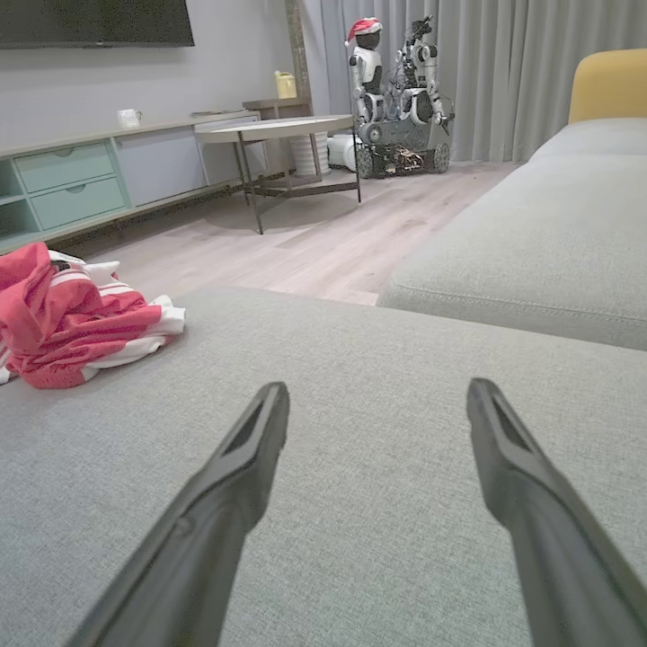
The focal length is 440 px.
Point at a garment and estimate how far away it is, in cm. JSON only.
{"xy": [57, 324], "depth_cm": 39.9}
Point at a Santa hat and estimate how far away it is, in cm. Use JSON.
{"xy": [365, 25], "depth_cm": 326.0}
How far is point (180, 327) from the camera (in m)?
0.452
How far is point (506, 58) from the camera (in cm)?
320.0
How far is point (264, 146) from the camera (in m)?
2.967
